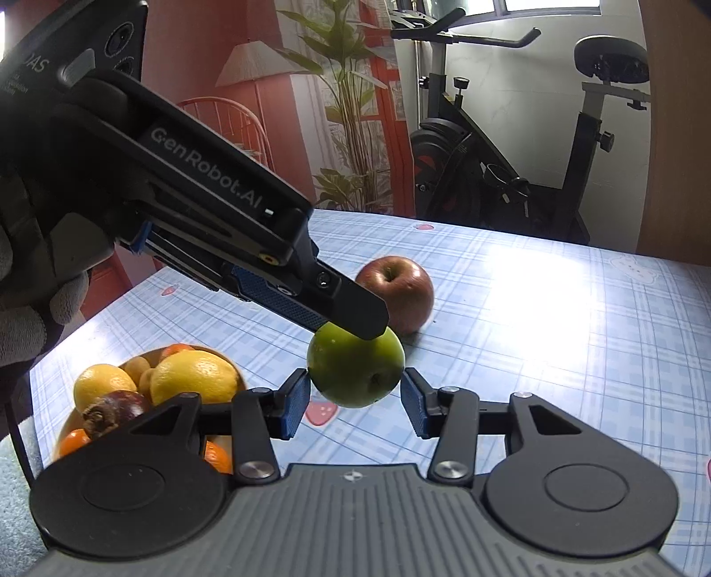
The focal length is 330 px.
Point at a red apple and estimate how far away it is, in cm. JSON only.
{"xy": [396, 279], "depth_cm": 24.6}
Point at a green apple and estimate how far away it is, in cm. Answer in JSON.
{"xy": [354, 371], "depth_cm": 12.5}
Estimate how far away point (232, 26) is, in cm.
66.6
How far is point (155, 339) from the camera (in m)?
0.328
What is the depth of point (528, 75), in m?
0.910
